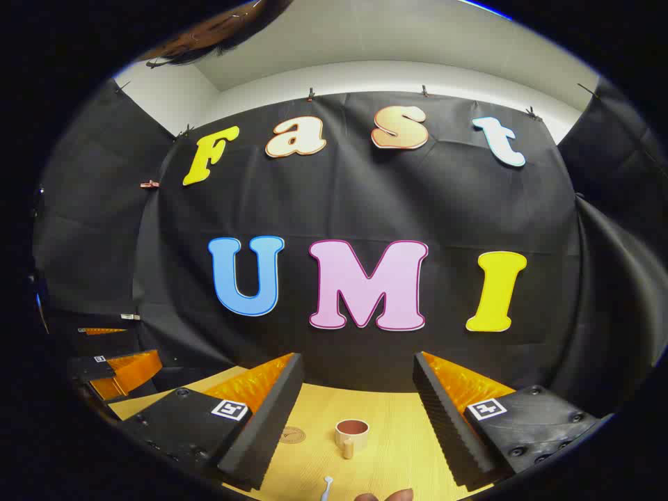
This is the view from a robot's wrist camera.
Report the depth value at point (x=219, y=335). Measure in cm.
about 77.4 centimeters
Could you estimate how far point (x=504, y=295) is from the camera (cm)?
about 54.4 centimeters
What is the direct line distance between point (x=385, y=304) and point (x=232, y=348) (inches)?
about 26.2 inches
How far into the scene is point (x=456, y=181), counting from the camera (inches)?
about 24.6 inches
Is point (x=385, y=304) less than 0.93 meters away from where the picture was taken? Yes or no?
yes
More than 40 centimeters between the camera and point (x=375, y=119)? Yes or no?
yes
